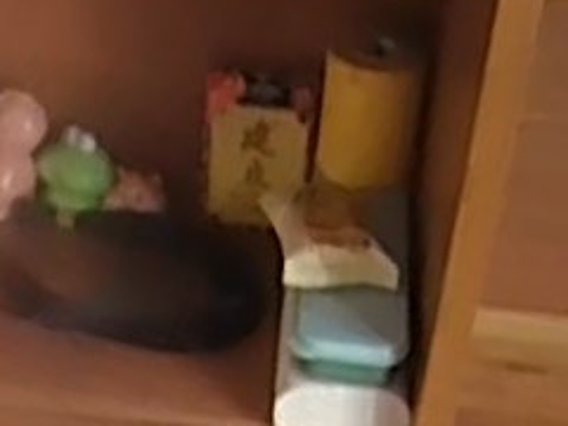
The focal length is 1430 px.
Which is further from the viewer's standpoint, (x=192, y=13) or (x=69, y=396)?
(x=192, y=13)

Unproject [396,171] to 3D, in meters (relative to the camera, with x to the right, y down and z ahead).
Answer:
(0.057, -0.021, 0.720)

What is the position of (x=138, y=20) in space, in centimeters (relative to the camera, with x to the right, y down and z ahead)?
(-7.8, -10.3, 76.3)

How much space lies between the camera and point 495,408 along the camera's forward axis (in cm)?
88.6

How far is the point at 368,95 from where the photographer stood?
2.322 ft

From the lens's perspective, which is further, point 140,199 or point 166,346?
point 140,199

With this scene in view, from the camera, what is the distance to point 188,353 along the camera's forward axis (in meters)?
0.692

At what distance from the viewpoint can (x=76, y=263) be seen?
730 millimetres

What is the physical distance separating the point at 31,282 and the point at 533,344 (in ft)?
1.052

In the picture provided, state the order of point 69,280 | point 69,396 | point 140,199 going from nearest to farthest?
point 69,396 < point 69,280 < point 140,199

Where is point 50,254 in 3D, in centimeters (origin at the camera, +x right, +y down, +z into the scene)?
(-12.0, 2.1, 73.7)

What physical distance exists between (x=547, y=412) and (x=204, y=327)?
280 mm

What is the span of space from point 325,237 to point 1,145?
0.686 ft

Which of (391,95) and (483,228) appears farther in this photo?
(391,95)

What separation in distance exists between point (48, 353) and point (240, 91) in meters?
0.179

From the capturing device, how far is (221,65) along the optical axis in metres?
0.757

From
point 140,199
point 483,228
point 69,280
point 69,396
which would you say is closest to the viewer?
point 483,228

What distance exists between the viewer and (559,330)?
2.821ft

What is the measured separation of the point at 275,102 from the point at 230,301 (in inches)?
4.56

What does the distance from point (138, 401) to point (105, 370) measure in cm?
2.6

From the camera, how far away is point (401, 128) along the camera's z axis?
0.712 metres

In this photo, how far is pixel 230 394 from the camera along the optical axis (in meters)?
0.663

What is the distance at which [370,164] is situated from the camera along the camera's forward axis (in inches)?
28.39
